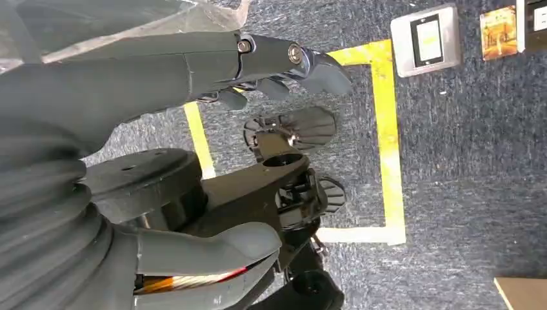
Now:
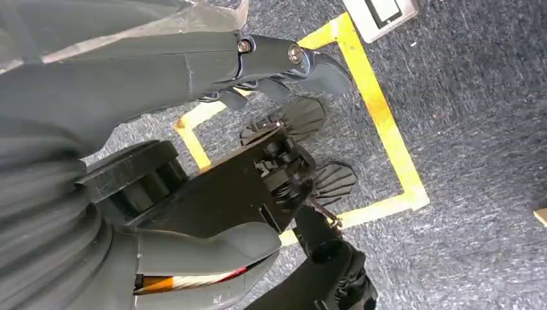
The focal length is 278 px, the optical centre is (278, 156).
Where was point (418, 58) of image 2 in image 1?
[443, 107]
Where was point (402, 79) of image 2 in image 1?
[420, 122]
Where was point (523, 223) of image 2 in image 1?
[481, 285]
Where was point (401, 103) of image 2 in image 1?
[411, 144]
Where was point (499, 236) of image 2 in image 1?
[456, 290]
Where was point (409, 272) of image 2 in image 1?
[364, 297]
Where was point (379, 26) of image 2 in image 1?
[416, 64]
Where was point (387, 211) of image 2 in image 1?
[363, 238]
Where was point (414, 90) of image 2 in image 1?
[428, 135]
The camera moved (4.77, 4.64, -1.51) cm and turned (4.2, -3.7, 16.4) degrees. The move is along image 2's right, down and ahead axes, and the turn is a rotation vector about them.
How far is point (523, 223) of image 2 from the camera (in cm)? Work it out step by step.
Same point in image 1: (481, 285)
Lens distortion: small
Without the rotation = (481, 285) rotated by (-4.2, 3.7, -16.4) degrees = (551, 247)
Parallax in x = 551 − 523 = 28 px
Pixels from centre = 551 − 278 = 273 px
Depth = (focal length × move right − pixels from centre × move ahead) ÷ parallax = (278 × 4.77 − 273 × (-1.51)) ÷ 28 = (1326.06 − (-412.23)) ÷ 28 = 1738.29 ÷ 28 = 62.1 cm
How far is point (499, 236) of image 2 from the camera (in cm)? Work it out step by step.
Same point in image 1: (456, 290)
Lens distortion: small
Without the rotation = (456, 290) rotated by (-4.2, 3.7, -16.4) degrees = (526, 259)
Parallax in x = 526 − 499 = 27 px
Pixels from centre = 526 − 278 = 248 px
Depth = (focal length × move right − pixels from centre × move ahead) ÷ parallax = (278 × 4.77 − 248 × (-1.51)) ÷ 27 = (1326.06 − (-374.48)) ÷ 27 = 1700.54 ÷ 27 = 63.0 cm
